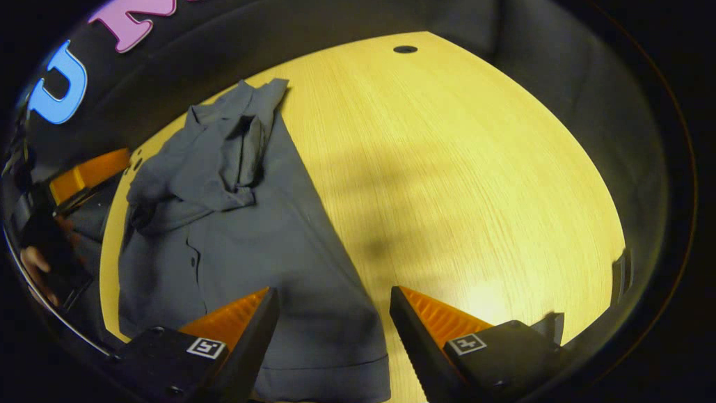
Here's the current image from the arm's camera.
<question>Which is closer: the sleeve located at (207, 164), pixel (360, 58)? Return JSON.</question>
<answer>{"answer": "sleeve located at (207, 164)"}</answer>
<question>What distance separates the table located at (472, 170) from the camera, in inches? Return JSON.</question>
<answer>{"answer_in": 8.6}</answer>
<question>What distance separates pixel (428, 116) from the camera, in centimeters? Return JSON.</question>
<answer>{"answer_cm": 26.4}</answer>
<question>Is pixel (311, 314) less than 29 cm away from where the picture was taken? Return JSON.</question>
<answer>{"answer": true}</answer>
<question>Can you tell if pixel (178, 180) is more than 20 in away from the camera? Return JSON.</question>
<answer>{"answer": false}</answer>
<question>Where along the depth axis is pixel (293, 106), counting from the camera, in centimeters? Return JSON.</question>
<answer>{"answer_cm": 33.9}</answer>
